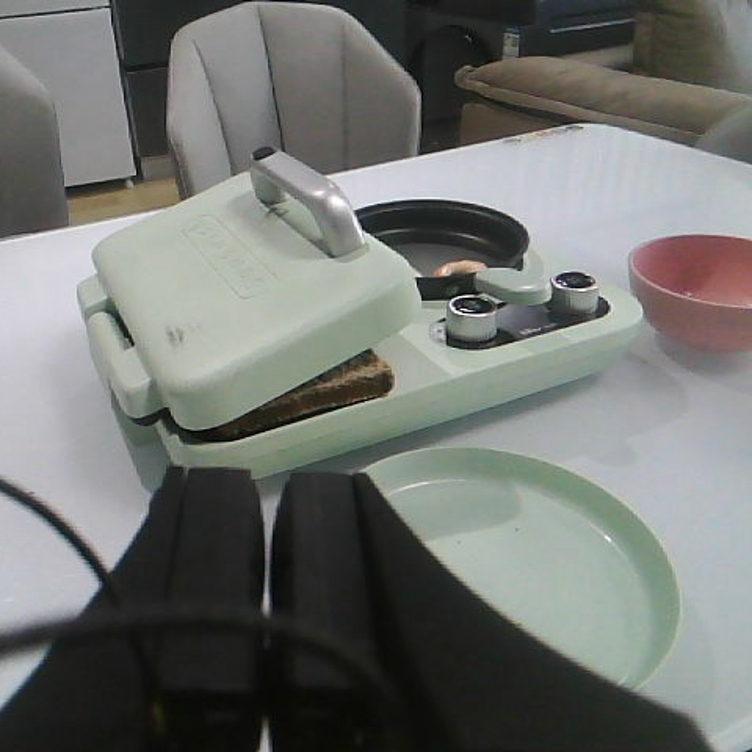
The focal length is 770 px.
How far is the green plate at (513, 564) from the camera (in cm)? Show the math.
Actual size ≈ 16.9 cm
Edge pixels: (409, 451), (675, 636)
Size in pixels = √((675 − 409)² + (636 − 451)²) = 324 px
Depth = focal length × actual size / size in pixels = 770 × 16.9 / 324 = 40.2 cm
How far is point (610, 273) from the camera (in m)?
0.720
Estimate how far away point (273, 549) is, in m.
0.113
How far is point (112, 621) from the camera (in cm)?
7.7
